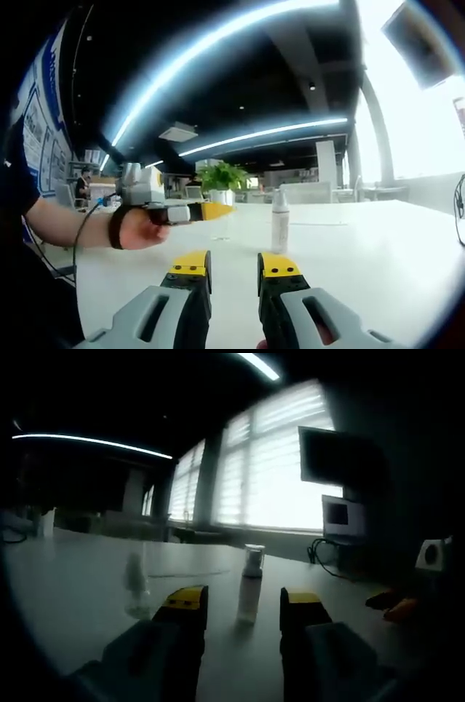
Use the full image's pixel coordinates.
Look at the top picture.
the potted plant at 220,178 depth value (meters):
0.98
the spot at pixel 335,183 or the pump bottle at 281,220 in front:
pump bottle at 281,220
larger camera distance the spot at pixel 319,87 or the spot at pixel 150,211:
spot at pixel 319,87
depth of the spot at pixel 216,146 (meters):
4.99
